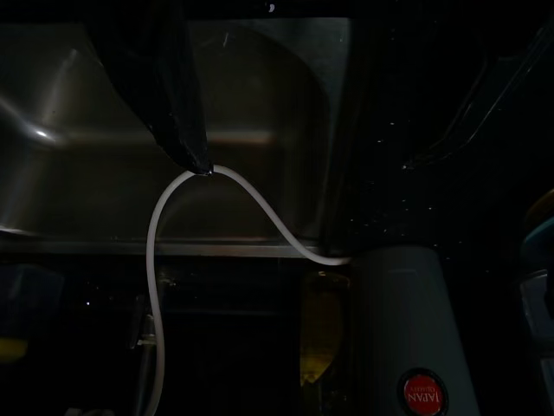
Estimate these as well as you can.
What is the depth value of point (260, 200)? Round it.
38 cm
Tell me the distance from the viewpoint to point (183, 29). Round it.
8 cm
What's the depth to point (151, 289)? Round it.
37 cm
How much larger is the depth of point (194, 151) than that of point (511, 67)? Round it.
3 cm
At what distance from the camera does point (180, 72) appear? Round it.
8 cm
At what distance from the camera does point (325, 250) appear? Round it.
40 cm
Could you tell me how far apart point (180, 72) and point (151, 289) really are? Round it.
34 cm
